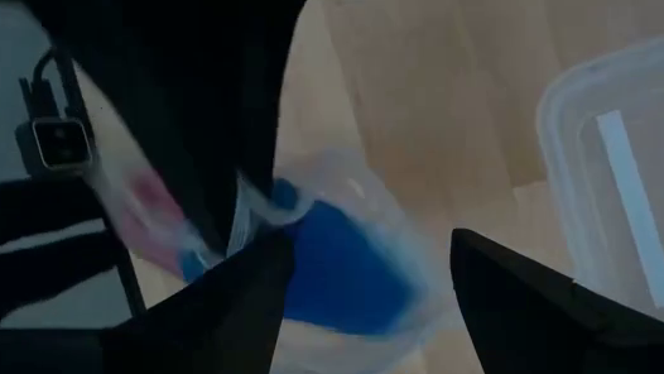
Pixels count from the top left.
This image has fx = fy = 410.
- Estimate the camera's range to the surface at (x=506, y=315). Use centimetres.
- Maybe 7.8 centimetres.
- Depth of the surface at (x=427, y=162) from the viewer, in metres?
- 0.275 metres, roughly.
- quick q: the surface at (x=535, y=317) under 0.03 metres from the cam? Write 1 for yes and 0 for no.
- 0
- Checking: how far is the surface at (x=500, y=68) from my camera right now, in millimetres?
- The surface at (x=500, y=68) sits about 250 millimetres away.
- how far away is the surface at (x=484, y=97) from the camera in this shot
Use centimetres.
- The surface at (x=484, y=97) sits about 25.7 centimetres away.
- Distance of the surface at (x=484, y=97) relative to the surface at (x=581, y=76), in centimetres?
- It comes to 5.4 centimetres.
